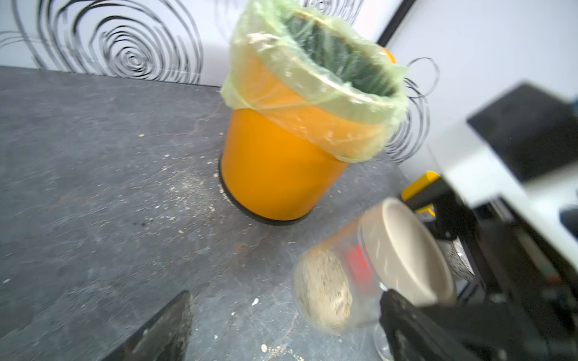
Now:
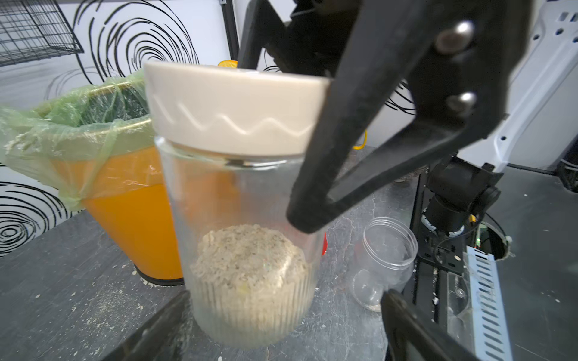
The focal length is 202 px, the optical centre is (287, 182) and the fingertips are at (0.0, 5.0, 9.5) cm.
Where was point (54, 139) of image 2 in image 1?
[293, 60]
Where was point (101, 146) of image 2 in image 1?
[322, 96]
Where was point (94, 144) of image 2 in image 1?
[320, 90]
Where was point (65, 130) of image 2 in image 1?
[307, 61]
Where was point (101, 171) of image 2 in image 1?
[298, 108]
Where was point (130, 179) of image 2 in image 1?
[306, 128]
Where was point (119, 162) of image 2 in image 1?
[317, 113]
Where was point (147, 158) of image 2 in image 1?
[337, 125]
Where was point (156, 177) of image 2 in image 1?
[325, 143]
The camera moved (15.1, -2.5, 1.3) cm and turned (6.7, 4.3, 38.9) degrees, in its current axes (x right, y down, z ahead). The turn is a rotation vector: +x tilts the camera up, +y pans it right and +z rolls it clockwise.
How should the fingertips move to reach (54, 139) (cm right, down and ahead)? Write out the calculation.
Same point in image 1: (293, 60)
Lens distortion: small
Without the rotation = (293, 60) rotated by (-6.7, -4.3, -38.9) degrees = (212, 114)
Parallax in x = 212 - 54 = 158 px
Pixels from centre = 212 - 287 = -75 px
Depth = (focal length * move right - pixels from centre * move ahead) / parallax = (202 * 15.1 - (-75) * 1.3) / 158 = (3050.2 - (-97.5)) / 158 = 3147.7 / 158 = 19.9 cm
Right of the camera ~ -23.0 cm
Down from the camera ~ -4.0 cm
Offset = (right, down, depth) - fingertips = (-23.0, -4.0, 19.9) - (0.0, 5.0, 9.5) = (-23.0, -9.0, 10.4) cm
Would the fingertips close on that exact spot? no
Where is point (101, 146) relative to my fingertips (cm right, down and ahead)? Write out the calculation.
Same point in image 1: (322, 96)
Lens distortion: small
Without the rotation = (322, 96) rotated by (-6.7, -4.3, -38.9) degrees = (255, 123)
Parallax in x = 255 - 101 = 154 px
Pixels from centre = 255 - 287 = -32 px
Depth = (focal length * move right - pixels from centre * move ahead) / parallax = (202 * 15.1 - (-32) * 1.3) / 154 = (3050.2 - (-41.6)) / 154 = 3091.8 / 154 = 20.1 cm
Right of the camera ~ -18.5 cm
Down from the camera ~ -3.4 cm
Offset = (right, down, depth) - fingertips = (-18.5, -3.4, 20.1) - (0.0, 5.0, 9.5) = (-18.5, -8.4, 10.6) cm
Would the fingertips close on that exact spot? no
